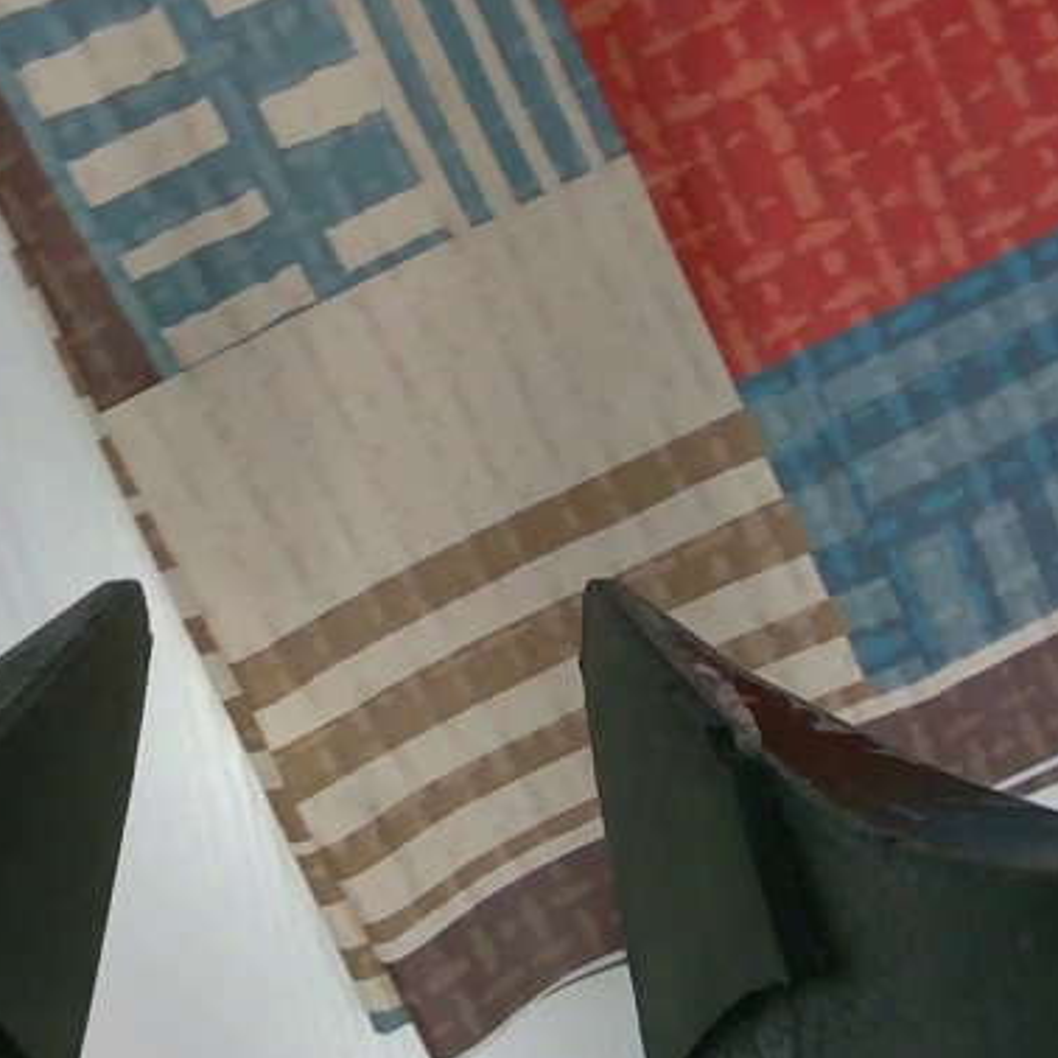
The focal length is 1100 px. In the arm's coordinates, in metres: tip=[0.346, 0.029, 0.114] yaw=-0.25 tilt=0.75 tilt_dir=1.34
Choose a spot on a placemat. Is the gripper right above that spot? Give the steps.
Placemat: pixel (703, 197)
Spot straight below the gripper: (375, 489)
Gap right in the image ≈ 0.071 m
Gap up in the image ≈ 0.064 m
Image right, in the arm's axes = (cos(yaw), sin(yaw)) = (cos(-0.25), sin(-0.25)) = (0.969, -0.247)
Image up, in the arm's axes = (-sin(yaw), cos(yaw)) = (0.247, 0.969)
Move = gap right × image right + gap up × image up = 0.071 × (0.969, -0.247) + 0.064 × (0.247, 0.969) = (0.085, 0.044) m
Target = tip + move = (0.346, 0.029) + (0.085, 0.044) = (0.431, 0.073) m
Distance to move = √(0.085² + 0.044²) = 0.096 m
Lined up (within 0.02 m)? 0.096 ≥ 0.02, so no
